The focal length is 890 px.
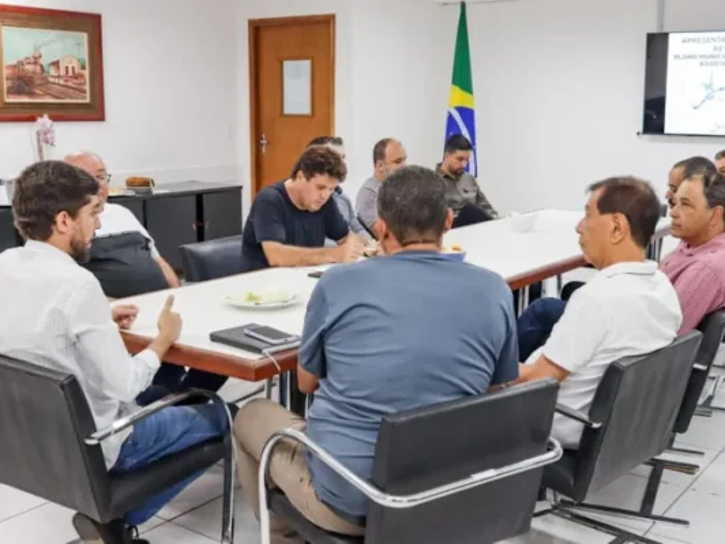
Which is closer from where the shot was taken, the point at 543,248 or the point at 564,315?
the point at 564,315

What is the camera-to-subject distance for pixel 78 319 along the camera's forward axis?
206cm

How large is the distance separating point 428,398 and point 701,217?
179cm

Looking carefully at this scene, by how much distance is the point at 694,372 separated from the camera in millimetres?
2771

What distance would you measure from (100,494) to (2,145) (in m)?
4.66

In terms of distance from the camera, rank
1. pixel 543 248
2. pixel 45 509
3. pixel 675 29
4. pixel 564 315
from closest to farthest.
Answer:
pixel 564 315 → pixel 45 509 → pixel 543 248 → pixel 675 29

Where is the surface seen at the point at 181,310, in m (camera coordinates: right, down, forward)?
(-0.56, 0.12, 2.78)

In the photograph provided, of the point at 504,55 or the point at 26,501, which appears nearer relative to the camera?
the point at 26,501

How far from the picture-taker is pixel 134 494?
2147 millimetres

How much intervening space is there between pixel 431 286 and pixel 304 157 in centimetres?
187

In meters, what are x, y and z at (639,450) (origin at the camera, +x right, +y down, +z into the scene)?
(0.77, 0.49, 2.44)

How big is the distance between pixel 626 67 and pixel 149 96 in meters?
3.86

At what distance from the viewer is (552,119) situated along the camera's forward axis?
7.63 m

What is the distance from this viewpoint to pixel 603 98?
7.35 meters

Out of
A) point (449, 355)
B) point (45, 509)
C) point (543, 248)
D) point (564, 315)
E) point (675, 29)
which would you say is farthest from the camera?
point (675, 29)

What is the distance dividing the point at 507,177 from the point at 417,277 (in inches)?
247

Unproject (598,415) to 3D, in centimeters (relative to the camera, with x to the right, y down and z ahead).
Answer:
(60, 36, 223)

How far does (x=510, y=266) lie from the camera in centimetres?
356

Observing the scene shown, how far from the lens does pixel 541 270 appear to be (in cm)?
355

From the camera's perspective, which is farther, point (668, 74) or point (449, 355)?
point (668, 74)

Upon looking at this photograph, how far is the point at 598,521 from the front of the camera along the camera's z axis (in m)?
2.87

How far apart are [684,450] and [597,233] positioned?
142cm

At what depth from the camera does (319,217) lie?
390 cm
